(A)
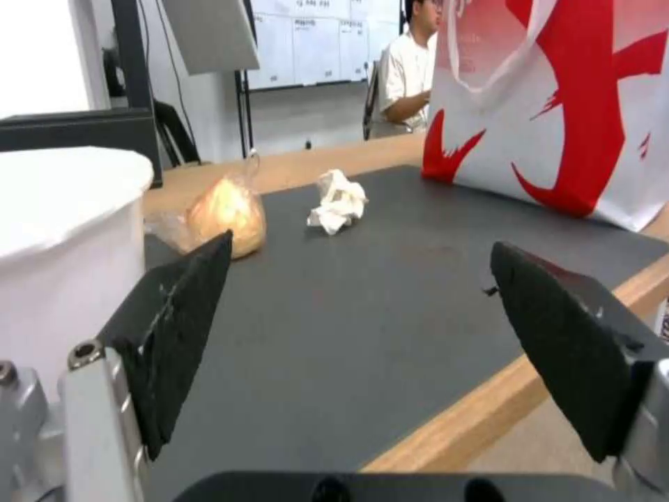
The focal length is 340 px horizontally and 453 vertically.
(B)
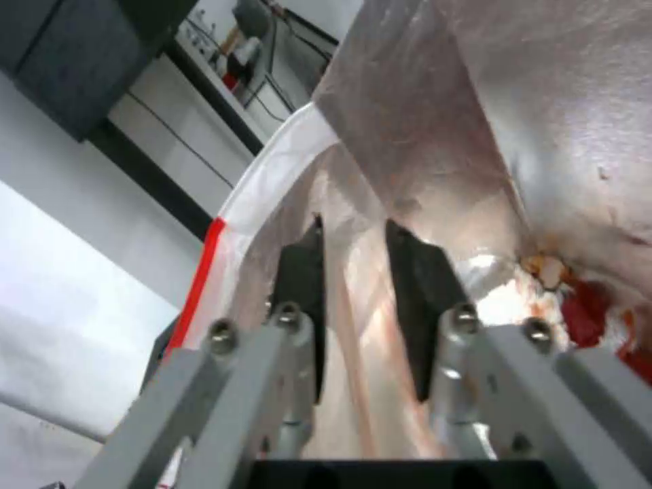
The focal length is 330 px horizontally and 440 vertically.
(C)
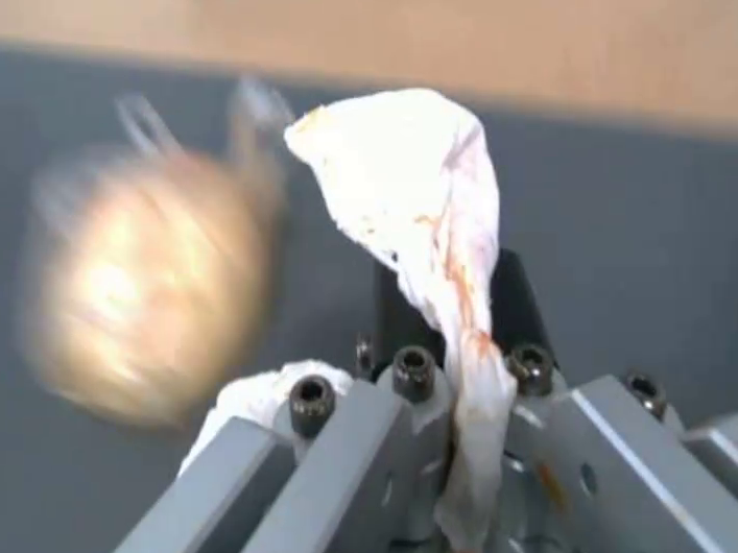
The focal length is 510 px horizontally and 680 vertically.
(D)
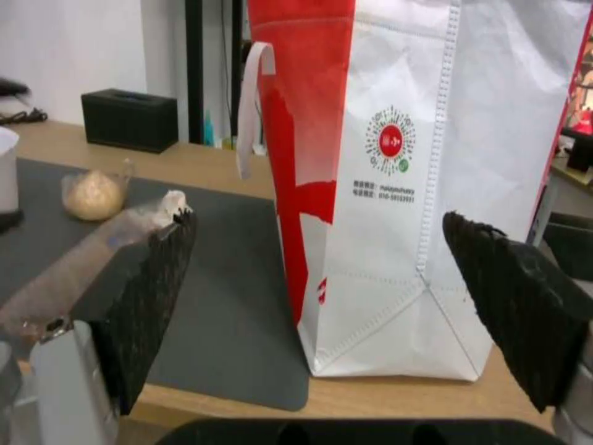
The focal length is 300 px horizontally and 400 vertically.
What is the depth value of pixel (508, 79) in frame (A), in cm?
I'd estimate 38.4 centimeters.
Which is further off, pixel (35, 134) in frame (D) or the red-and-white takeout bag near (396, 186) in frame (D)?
Pixel (35, 134) in frame (D), I'd say.
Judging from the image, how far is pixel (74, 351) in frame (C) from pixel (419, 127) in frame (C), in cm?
The distance is about 11.3 centimeters.
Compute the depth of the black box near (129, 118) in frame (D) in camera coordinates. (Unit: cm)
76.8 centimeters.
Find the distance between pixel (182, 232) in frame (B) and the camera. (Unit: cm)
Depth: 90.6 centimeters.
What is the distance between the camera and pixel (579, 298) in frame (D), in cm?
I'd estimate 7.5 centimeters.
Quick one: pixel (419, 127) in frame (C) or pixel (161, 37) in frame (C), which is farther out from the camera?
The more distant is pixel (161, 37) in frame (C).
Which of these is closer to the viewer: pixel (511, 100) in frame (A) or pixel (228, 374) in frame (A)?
The nearer one is pixel (228, 374) in frame (A).
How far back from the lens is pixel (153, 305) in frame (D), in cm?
About 8.8 centimeters from the camera.
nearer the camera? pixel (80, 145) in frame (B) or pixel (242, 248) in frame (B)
Pixel (242, 248) in frame (B).
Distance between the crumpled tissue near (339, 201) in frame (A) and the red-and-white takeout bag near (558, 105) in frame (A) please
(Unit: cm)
It's about 25.0 centimeters.
